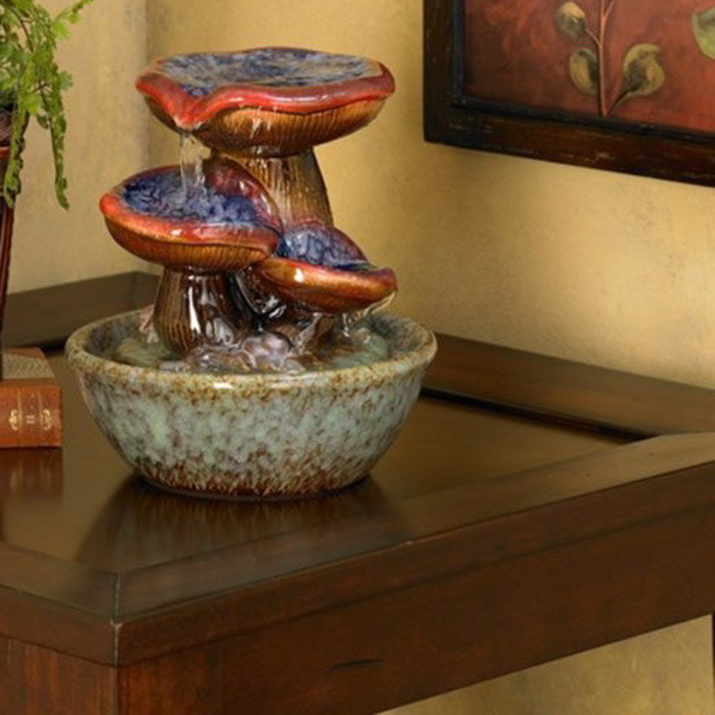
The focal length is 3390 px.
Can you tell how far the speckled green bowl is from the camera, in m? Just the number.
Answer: 1.94
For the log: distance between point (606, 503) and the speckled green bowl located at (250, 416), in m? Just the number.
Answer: 0.22
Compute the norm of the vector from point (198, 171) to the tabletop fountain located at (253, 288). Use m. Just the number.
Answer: 0.08
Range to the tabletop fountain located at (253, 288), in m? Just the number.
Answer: 2.00
